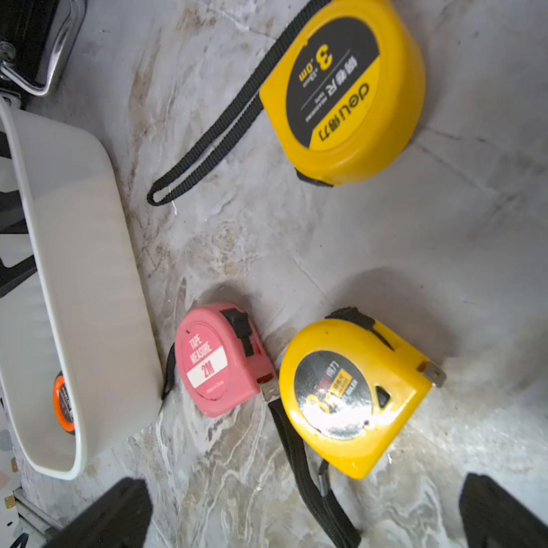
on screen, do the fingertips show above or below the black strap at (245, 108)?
Below
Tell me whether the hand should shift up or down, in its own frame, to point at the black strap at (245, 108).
Up
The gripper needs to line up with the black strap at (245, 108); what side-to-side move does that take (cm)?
3.3cm to the left
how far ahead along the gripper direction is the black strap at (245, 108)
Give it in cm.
Roughly 13.5cm
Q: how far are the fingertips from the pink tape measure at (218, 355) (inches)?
Roughly 4.1in
